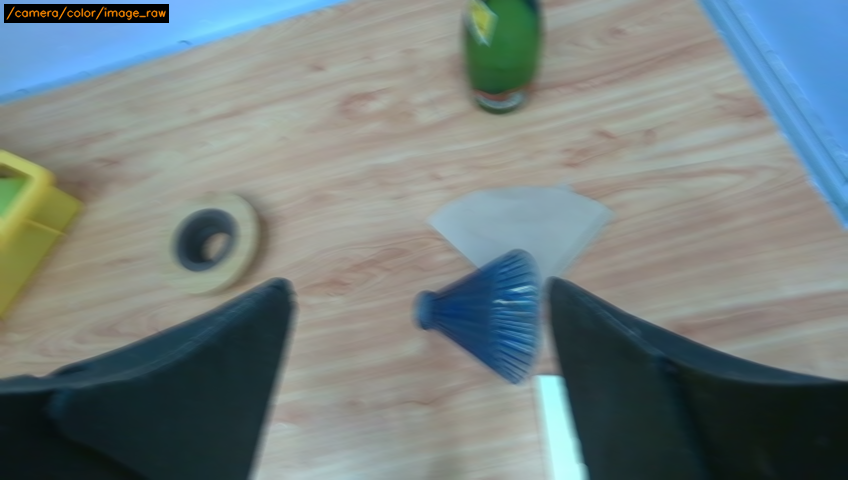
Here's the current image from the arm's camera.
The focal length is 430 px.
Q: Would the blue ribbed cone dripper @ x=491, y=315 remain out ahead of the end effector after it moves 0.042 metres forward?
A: Yes
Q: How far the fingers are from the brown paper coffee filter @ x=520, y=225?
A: 0.24 metres
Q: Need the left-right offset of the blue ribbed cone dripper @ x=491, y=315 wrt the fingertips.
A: Right: 0.05 metres
